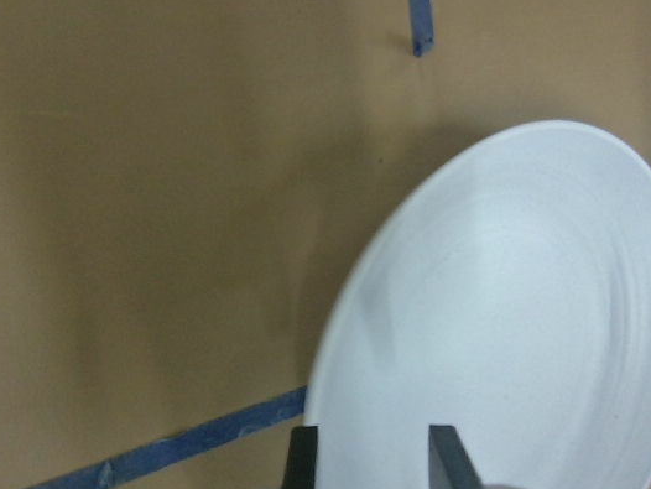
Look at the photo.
Seen from the camera, which is farther off, pixel (x=613, y=342) or pixel (x=157, y=6)? pixel (x=613, y=342)
farther from camera: pixel (x=123, y=90) or pixel (x=326, y=339)? pixel (x=326, y=339)
Give an estimate of the distance between pixel (x=610, y=45) and pixel (x=157, y=6). 196 millimetres
Tell me if pixel (x=515, y=74) is nearer to the camera than 120 millimetres. no
Could you figure out which of pixel (x=610, y=45) and pixel (x=265, y=0) is farther away? pixel (x=610, y=45)
What is the direct line distance between pixel (x=123, y=90) and pixel (x=265, y=0)? 53 millimetres
